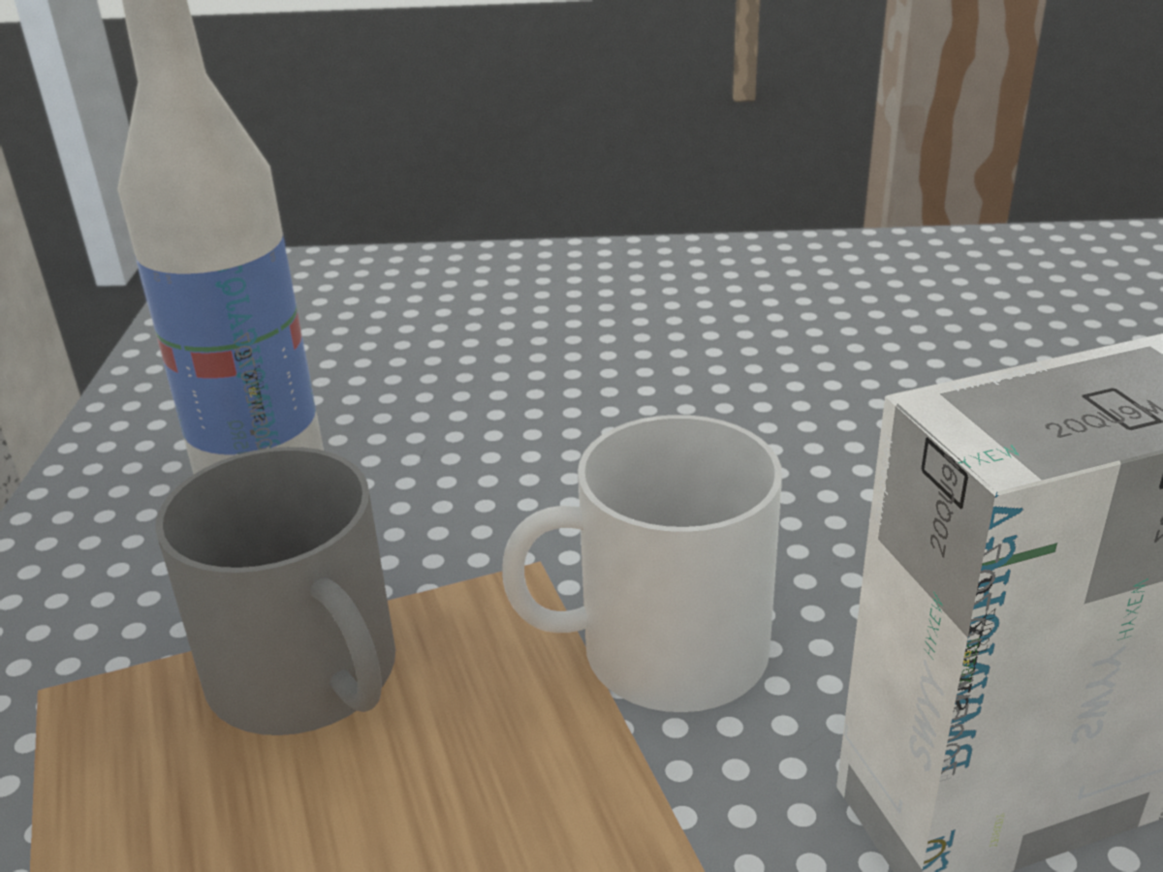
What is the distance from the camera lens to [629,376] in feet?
2.563

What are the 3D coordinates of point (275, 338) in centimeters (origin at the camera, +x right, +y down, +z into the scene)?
(-16.4, -5.2, 62.5)

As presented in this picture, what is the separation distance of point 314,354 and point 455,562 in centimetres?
26.5

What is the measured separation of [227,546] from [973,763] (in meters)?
0.348

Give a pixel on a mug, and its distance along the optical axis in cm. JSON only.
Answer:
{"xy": [667, 582], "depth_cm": 48.7}

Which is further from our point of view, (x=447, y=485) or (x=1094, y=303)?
(x=1094, y=303)

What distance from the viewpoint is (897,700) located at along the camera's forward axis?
0.420 m

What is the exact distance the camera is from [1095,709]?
41.2 cm

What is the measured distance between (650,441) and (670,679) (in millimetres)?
110

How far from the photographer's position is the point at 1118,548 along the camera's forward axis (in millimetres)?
369

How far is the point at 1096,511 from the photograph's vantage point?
13.98 inches

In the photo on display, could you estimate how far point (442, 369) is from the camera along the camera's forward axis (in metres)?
0.798

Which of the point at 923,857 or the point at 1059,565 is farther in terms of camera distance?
the point at 923,857

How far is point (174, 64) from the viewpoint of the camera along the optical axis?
55.3cm

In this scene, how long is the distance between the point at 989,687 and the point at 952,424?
0.090m

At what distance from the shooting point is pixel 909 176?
1913 mm

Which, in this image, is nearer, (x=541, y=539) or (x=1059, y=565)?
(x=1059, y=565)

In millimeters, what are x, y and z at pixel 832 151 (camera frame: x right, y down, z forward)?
(662, -751, 3081)
